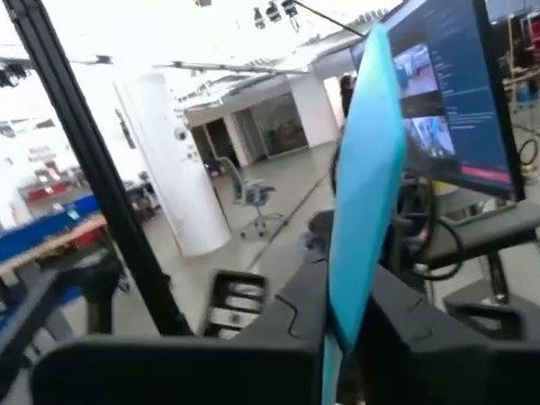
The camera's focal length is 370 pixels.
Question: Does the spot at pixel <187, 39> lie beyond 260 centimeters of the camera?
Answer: Yes

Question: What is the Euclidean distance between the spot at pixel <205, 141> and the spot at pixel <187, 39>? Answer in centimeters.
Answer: Best guess: 163.1 centimeters.

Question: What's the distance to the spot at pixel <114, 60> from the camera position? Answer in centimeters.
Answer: I'd say 357.4 centimeters.

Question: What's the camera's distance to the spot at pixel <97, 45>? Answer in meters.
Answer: 3.430 meters, roughly.

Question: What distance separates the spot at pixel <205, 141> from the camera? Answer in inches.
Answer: The spot at pixel <205, 141> sits about 221.6 inches away.

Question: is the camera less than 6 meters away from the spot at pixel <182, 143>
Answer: Yes

